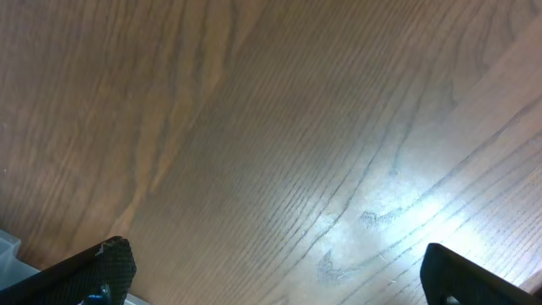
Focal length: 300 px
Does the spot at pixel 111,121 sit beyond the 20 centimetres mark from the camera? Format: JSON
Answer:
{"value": true}
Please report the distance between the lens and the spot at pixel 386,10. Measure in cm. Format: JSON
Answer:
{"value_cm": 23.7}
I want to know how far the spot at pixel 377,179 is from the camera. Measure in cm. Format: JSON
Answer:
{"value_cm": 28.0}
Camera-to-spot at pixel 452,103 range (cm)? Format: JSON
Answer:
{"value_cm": 25.5}
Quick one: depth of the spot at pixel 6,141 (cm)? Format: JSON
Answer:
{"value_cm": 29.3}
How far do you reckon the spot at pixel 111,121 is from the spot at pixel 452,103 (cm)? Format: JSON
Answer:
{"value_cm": 30.3}
